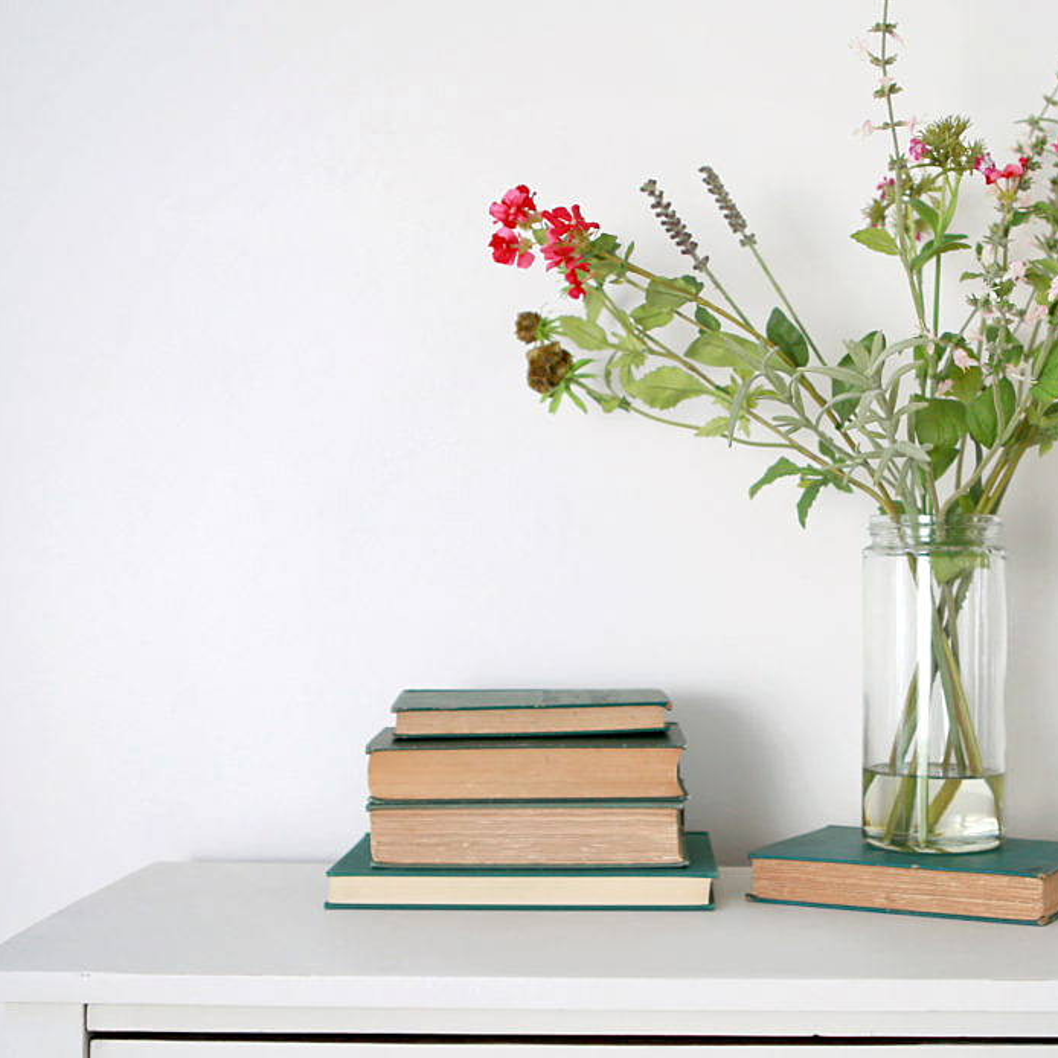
(1) I'd like to know the width of the clear glass jar seen at [932, 683].
A) 81 millimetres
B) 159 millimetres
C) 311 millimetres
Solution: A
(2) The book with yellowed pages seen at [522, 884] length?
A) 412 millimetres
B) 216 millimetres
Solution: B
(3) So how long's the clear glass jar seen at [932, 683]?
A) 383 millimetres
B) 191 millimetres
Solution: B
(4) need distance the book with yellowed pages seen at [522, 884] to the flower bouquet seen at [921, 374]
A) 385 millimetres
B) 188 millimetres
C) 269 millimetres
D) 551 millimetres
Solution: A
